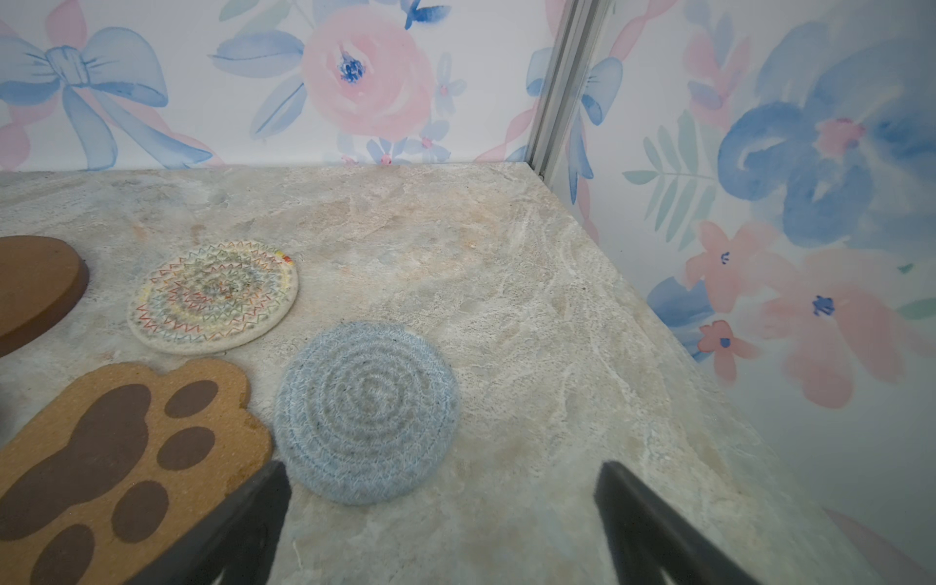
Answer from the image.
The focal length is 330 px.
finger-to-grey-blue coaster at <368, 393> gap: 0.11 meters
